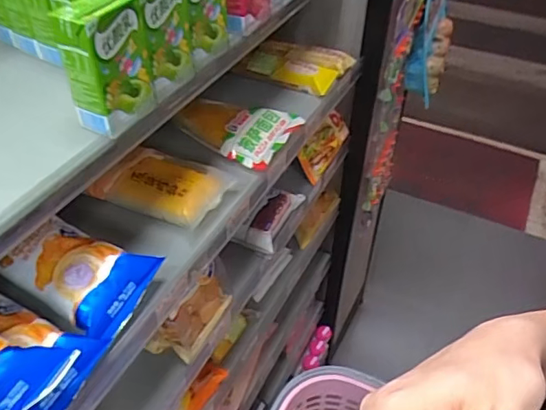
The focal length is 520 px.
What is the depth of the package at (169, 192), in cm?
63.7
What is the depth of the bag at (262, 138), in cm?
74.3
